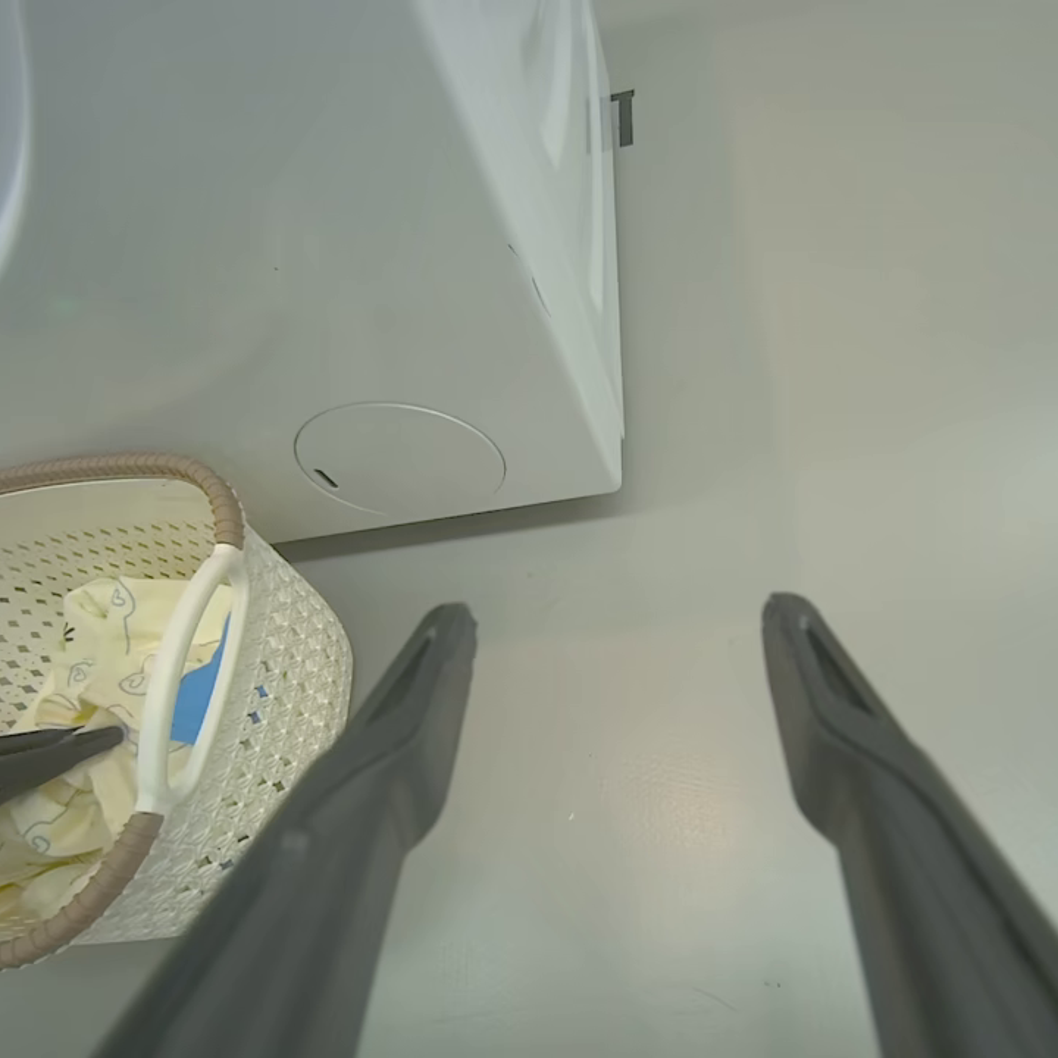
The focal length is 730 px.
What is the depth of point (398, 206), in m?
0.25
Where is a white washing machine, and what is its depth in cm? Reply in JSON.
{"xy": [269, 221], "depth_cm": 25.0}
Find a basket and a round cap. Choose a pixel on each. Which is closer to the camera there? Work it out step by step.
Basket: pixel (269, 691), depth ~ 32.5 cm
Round cap: pixel (400, 456), depth ~ 37.9 cm
Depths: 32.5 < 37.9
Closer: basket
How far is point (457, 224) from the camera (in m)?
0.25
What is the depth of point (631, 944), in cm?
33.5
